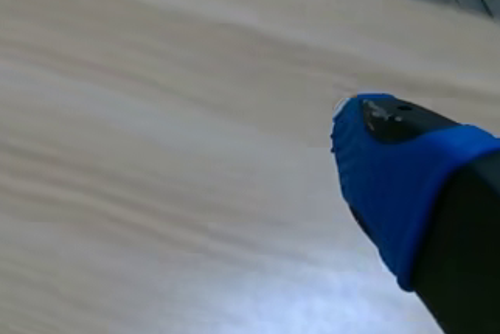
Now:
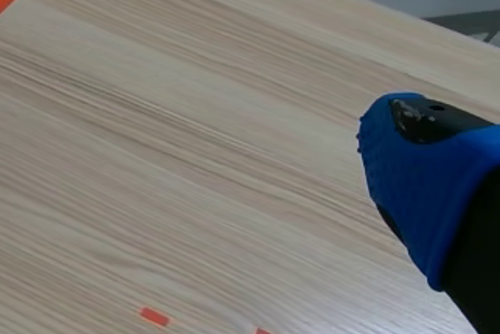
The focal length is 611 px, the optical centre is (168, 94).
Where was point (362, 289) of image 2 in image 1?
[155, 305]
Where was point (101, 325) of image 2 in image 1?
out of view
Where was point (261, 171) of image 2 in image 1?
[34, 171]
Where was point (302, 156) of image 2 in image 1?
[86, 143]
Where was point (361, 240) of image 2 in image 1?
[155, 240]
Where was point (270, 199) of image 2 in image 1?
[43, 206]
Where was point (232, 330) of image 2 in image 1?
out of view
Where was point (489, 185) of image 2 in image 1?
on the gripper
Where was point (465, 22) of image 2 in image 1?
out of view
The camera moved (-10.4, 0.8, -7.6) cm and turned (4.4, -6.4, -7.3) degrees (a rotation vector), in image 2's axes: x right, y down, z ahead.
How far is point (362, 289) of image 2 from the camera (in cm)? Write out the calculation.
In image 1: (155, 305)
Lens distortion: small
Corrected for the turn = (155, 305) rotated by (-4.4, 6.4, 7.3) degrees = (193, 360)
Disparity in x = 193 − 362 = -169 px
Pixels from centre = 193 − 168 = 25 px
Depth = (focal length × move right − pixels from centre × move ahead) / disparity = (611 × (-10.4) − 25 × (-7.6)) / (-169) = (-6354.4 − (-190)) / (-169) = -6164.4 / (-169) = 36.5 cm
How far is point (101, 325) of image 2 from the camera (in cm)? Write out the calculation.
In image 1: out of view, so can't triangulate
Depth by eye ≈ 32.9 cm
